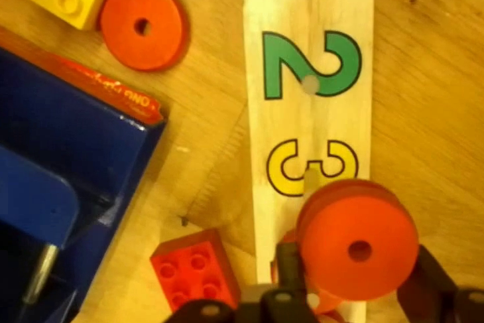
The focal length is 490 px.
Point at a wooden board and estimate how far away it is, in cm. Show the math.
Pixel: (311, 15)
Edge pixels: (249, 126), (370, 126)
Size in pixels = 370 - 249 = 121 px
Real size ≈ 5.3 cm
Depth = focal length × real size / size in pixels = 490 × 5.3 / 121 = 21.5 cm
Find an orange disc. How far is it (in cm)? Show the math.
Pixel: (143, 15)
Edge pixels: (101, 25), (187, 25)
Size in pixels = 187 - 101 = 86 px
Real size ≈ 3.7 cm
Depth = focal length × real size / size in pixels = 490 × 3.7 / 86 = 21.1 cm
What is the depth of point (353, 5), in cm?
19.9
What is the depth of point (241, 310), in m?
0.13
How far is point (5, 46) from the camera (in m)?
0.20
